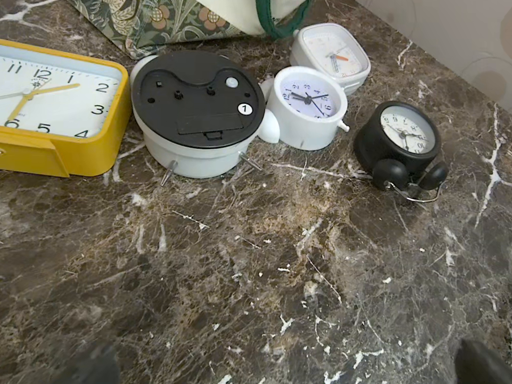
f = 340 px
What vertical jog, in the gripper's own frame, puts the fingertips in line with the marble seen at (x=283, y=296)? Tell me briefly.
It's 12.8 centimetres down in the gripper's frame.
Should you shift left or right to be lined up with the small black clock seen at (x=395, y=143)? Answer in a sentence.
The lateral correction needed for the small black clock seen at (x=395, y=143) is to the right.
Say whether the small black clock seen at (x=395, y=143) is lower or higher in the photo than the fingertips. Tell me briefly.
In the photo, the small black clock seen at (x=395, y=143) appears higher than the fingertips.
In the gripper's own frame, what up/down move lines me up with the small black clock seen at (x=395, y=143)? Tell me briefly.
You'd move 5.6 centimetres down.
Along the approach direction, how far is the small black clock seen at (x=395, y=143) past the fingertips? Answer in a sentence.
Ignoring sideways offset, the small black clock seen at (x=395, y=143) is ahead of the fingertips along the gripper's axis by 26.9 centimetres.
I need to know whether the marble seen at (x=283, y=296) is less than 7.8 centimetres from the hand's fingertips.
No.
